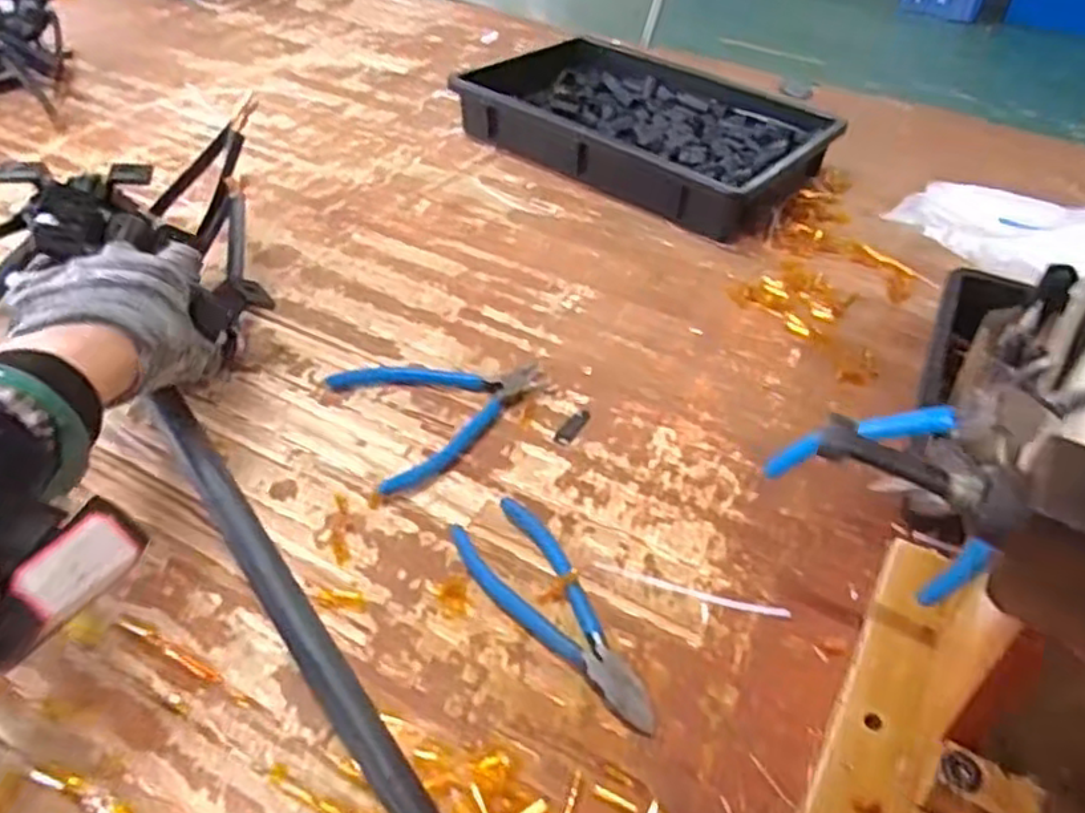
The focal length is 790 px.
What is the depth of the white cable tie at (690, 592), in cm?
44.3
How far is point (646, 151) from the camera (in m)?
0.835
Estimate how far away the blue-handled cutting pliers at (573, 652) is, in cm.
42.7
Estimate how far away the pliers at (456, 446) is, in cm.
53.9
